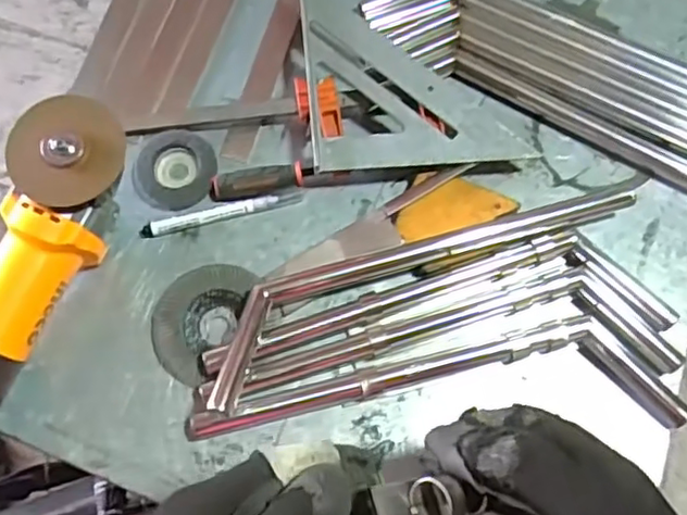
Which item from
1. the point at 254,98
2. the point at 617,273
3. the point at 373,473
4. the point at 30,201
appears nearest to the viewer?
the point at 373,473

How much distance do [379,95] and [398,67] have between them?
32 mm

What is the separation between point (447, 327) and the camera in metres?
0.525

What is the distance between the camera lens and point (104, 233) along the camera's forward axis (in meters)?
0.517

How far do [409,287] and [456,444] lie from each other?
19.9 cm

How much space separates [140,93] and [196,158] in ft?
0.275

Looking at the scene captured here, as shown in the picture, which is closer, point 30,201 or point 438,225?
point 30,201

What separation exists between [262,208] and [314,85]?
10.9 centimetres

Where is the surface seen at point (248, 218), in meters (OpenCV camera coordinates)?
(-0.078, -0.032, 0.563)

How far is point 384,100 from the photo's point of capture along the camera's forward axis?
0.565 m

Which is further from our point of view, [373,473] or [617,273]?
[617,273]

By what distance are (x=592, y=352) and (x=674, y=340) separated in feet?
0.211

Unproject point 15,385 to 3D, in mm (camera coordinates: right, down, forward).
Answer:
(-247, 96, 513)

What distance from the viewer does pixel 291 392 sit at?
20.32 inches

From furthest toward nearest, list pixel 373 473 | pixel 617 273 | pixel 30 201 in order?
pixel 617 273, pixel 30 201, pixel 373 473

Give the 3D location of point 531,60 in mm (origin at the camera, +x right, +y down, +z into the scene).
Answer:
(164, -173, 613)

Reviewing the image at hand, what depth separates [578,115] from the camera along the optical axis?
0.608 m

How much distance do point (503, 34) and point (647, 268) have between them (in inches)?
9.21

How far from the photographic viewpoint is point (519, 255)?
542 millimetres

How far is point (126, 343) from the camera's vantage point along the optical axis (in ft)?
1.726

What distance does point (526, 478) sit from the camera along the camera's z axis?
1.070 ft

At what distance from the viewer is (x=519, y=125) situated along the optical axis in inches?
23.62

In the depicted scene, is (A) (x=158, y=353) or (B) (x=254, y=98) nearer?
(A) (x=158, y=353)
